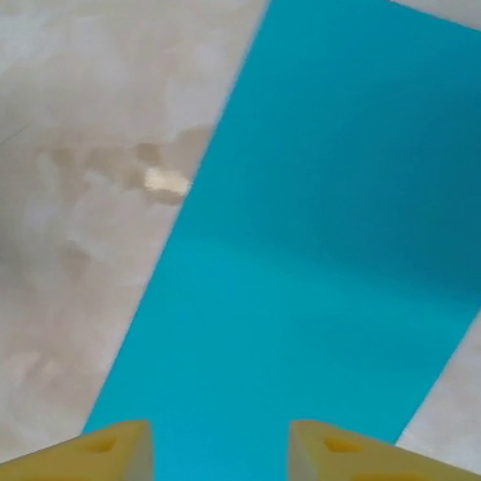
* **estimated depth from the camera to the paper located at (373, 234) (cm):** 15.0
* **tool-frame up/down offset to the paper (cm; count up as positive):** 1.2
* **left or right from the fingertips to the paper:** right
